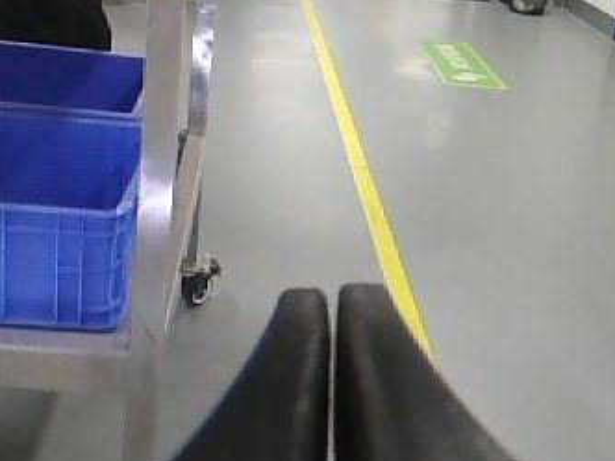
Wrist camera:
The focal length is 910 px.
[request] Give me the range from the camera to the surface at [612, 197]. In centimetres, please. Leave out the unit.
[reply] 279.9
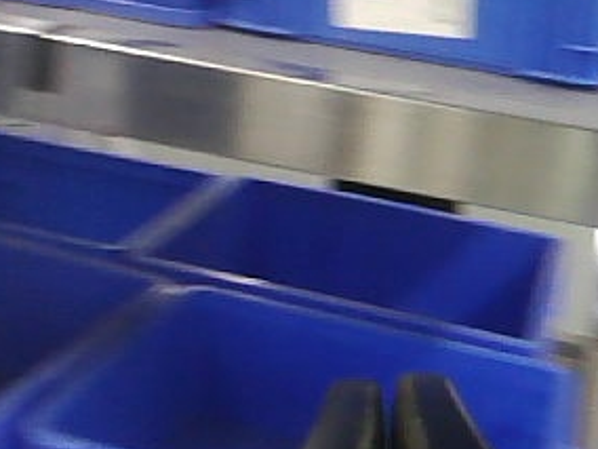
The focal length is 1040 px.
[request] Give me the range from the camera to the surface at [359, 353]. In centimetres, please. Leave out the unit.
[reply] 106.0
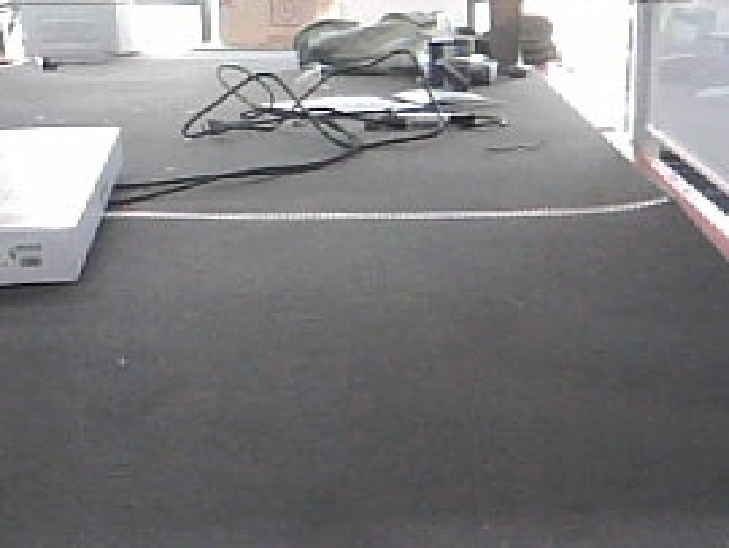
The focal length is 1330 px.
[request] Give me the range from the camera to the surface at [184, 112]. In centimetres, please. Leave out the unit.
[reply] 215.9
